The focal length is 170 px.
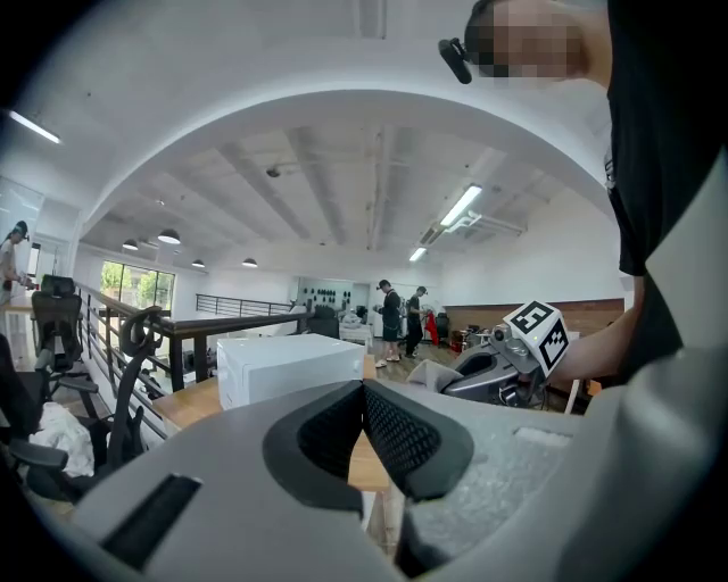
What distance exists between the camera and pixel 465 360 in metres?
0.236

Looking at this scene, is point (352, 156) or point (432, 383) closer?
point (432, 383)

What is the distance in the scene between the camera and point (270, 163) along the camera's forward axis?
258.6cm

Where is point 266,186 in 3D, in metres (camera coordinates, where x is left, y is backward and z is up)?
(2.270, -3.359, 2.525)

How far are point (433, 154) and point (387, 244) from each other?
382.6cm

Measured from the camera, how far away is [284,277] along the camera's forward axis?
550.9cm

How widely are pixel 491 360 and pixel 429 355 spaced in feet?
15.313

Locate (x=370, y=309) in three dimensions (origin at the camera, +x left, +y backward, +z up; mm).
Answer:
(-231, -5676, -528)

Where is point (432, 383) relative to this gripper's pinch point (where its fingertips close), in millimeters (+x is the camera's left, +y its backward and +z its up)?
(-82, -90, -64)

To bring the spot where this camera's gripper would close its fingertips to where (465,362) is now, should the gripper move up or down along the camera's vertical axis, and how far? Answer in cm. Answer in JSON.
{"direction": "down", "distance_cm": 5.3}

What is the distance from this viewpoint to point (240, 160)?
95.34 inches

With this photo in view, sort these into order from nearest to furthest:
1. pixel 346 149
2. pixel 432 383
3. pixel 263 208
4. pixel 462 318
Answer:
pixel 432 383
pixel 346 149
pixel 263 208
pixel 462 318

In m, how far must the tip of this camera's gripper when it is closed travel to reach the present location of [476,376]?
0.179

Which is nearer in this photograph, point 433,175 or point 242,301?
point 433,175

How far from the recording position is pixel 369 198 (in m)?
3.593

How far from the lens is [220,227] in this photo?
188.50 inches

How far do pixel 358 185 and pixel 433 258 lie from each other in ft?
13.000

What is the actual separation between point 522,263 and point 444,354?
9.959ft

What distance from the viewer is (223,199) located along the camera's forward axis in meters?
3.600

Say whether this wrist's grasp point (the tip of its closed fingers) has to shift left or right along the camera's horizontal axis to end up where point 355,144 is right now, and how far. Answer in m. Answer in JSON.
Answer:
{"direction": "left", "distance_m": 0.128}

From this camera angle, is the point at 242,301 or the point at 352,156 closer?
the point at 352,156

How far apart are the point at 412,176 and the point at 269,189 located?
3243 mm

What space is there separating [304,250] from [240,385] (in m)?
5.888

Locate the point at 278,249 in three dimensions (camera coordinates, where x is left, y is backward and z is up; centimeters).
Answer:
(301.8, -564.3, 158.0)

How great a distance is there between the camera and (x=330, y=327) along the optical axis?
2.407 m

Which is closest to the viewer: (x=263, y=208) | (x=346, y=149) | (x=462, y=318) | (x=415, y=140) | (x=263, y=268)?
(x=415, y=140)

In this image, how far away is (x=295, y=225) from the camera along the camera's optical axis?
5012 mm
